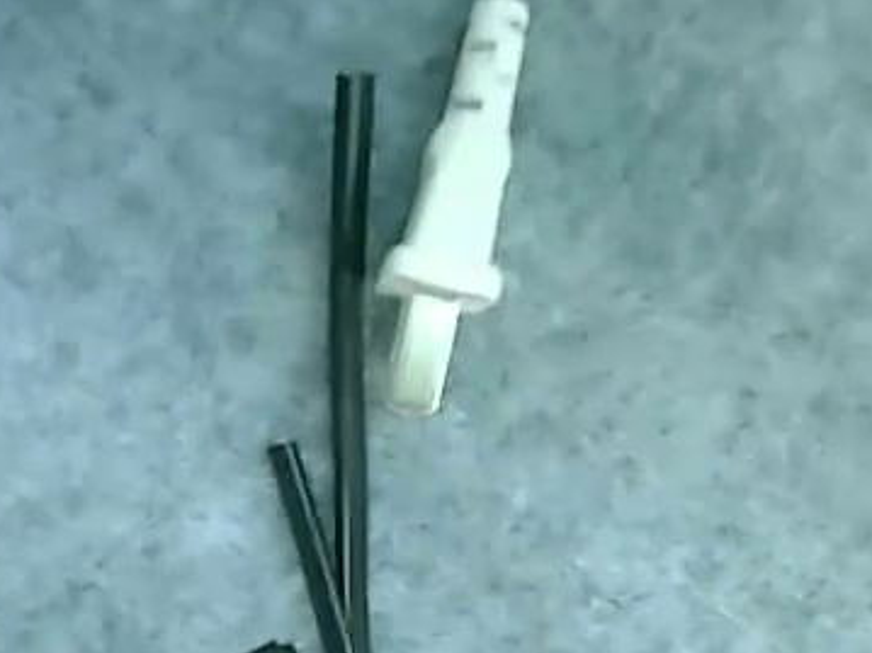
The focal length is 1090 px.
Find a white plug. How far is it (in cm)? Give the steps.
Location: (443, 273)
Opposite edges: (397, 405), (524, 43)
Size in the image = √((524 - 397)² + (405 - 43)²) = 384 px
Actual size ≈ 5.2 cm
Depth = focal length · actual size / size in the image = 1090 · 5.2 / 384 = 14.8 cm
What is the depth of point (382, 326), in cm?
16.1
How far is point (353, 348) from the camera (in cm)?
15.9
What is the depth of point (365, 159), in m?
0.152
